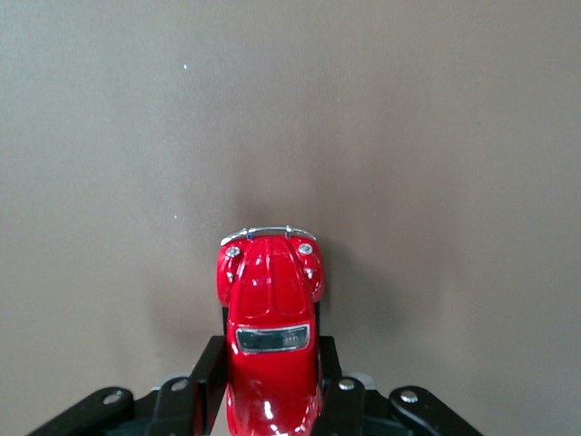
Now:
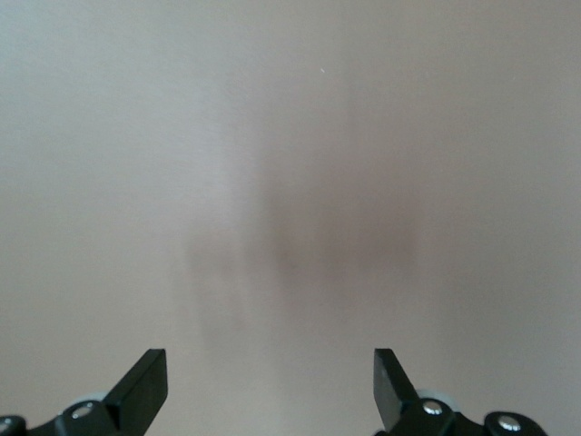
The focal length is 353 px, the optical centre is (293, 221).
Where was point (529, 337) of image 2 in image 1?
out of view
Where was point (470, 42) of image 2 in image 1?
[410, 36]
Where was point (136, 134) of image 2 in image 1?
out of view
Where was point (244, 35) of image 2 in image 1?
[62, 23]
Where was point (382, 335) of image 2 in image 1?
out of view
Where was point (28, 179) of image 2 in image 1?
out of view
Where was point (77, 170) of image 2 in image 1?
out of view
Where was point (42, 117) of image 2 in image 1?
out of view
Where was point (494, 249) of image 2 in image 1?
[449, 330]
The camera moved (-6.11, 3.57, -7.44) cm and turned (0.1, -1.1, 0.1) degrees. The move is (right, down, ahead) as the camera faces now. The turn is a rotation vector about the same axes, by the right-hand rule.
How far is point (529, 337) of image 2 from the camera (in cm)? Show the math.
In image 1: out of view, so can't triangulate
Depth ≈ 26.3 cm
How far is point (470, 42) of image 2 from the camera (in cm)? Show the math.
In image 1: (410, 36)
Lens distortion: small
Without the rotation = (410, 36) rotated by (-0.1, 1.1, -0.1) degrees = (417, 35)
Parallax in x = 417 − 470 = -53 px
Pixels from centre = 417 − 293 = 124 px
Depth = (focal length × move right − pixels from centre × move ahead) / parallax = (353 × (-6.11) − 124 × (-7.44)) / (-53) = (-2156.83 − (-922.56)) / (-53) = -1234.27 / (-53) = 23.3 cm
